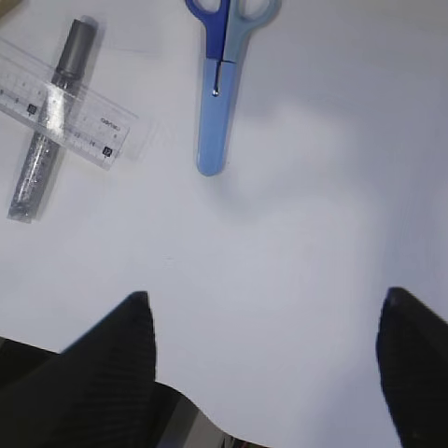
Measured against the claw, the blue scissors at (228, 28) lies left.
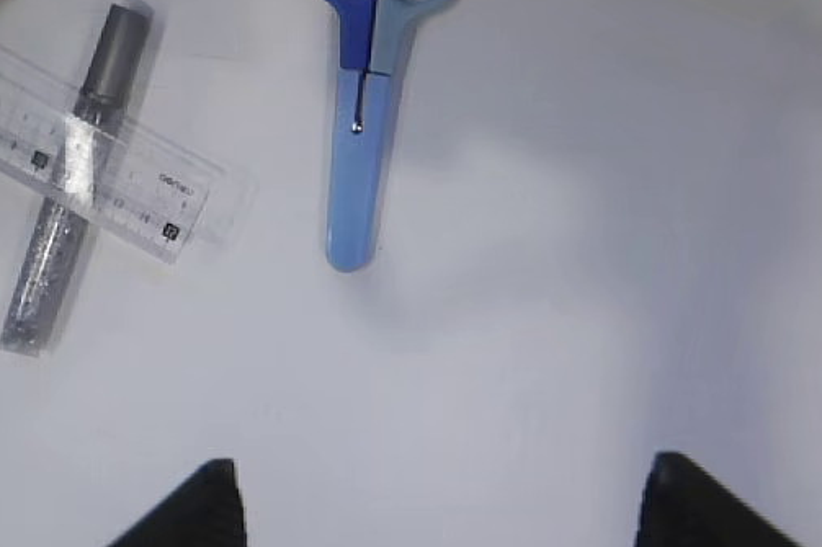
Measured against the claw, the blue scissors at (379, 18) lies left.
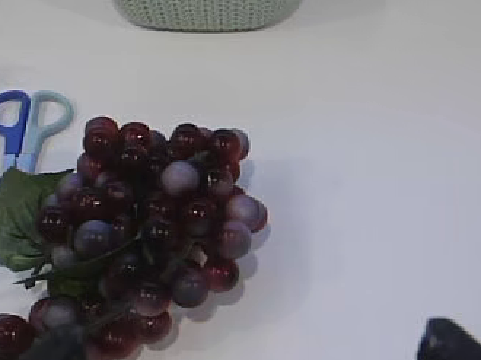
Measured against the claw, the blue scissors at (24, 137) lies left.
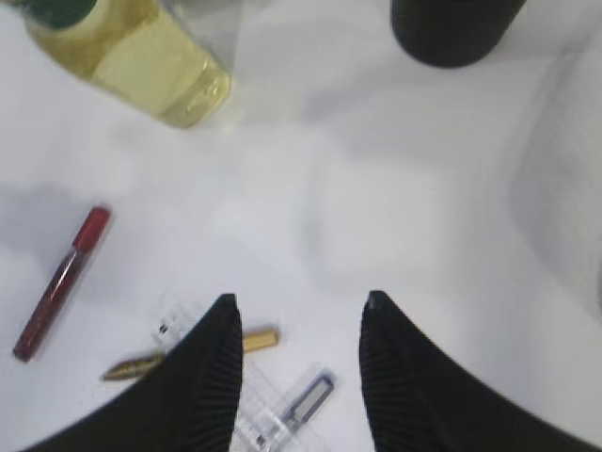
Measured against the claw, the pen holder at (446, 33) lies right.
